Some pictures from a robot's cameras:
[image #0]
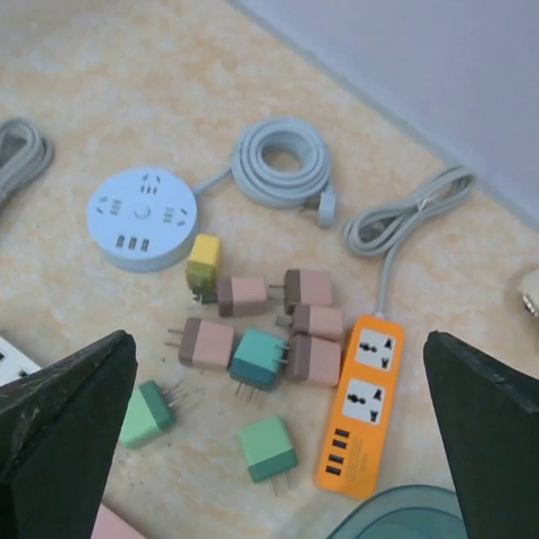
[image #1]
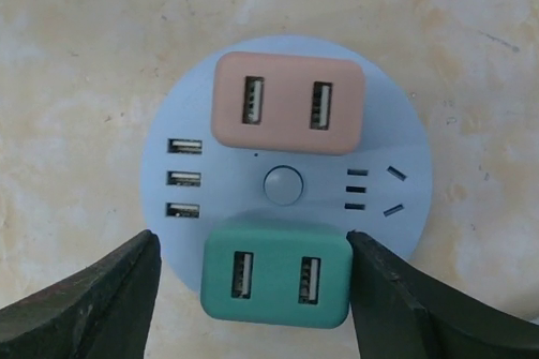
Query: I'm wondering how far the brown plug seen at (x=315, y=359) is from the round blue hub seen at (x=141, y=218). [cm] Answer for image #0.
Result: 22.0 cm
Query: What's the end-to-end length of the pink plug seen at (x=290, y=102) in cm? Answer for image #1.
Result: 3.9 cm
